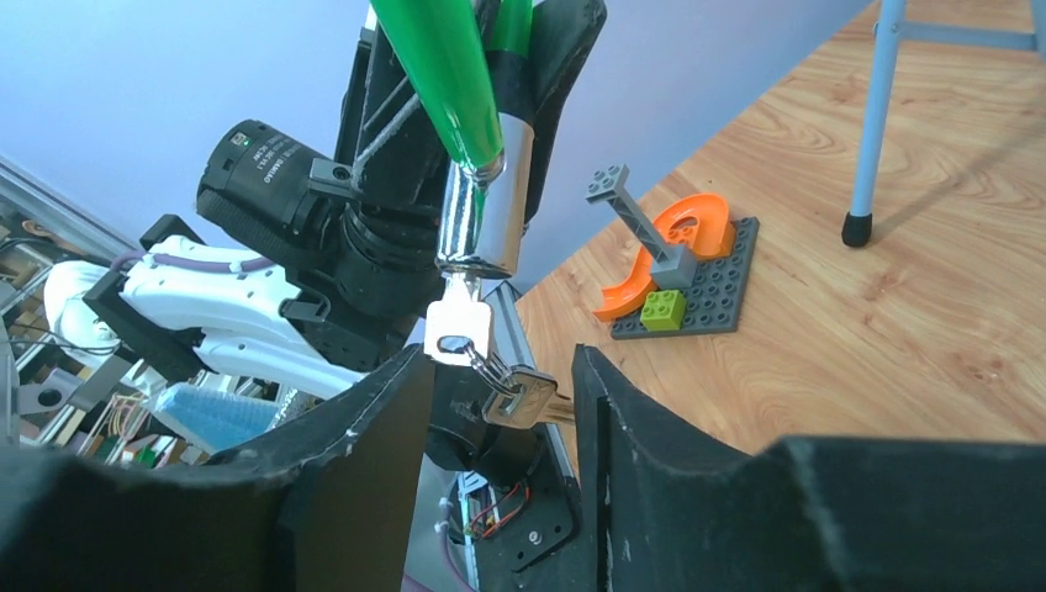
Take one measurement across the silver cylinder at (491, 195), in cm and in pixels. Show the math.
Real size ≈ 2.0 cm
Edge pixels: (446, 190), (526, 200)
Size in the image = √((526 - 446)² + (200 - 190)²) = 81 px
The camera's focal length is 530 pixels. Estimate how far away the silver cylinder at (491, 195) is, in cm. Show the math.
Depth = focal length · real size / size in the image = 530 · 2.0 / 81 = 13.1 cm
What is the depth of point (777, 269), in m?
0.457
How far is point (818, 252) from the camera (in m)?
0.439
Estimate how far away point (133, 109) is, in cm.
56.8
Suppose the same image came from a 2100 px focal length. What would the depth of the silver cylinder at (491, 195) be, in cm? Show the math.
Depth = focal length · real size / size in the image = 2100 · 2.0 / 81 = 51.9 cm
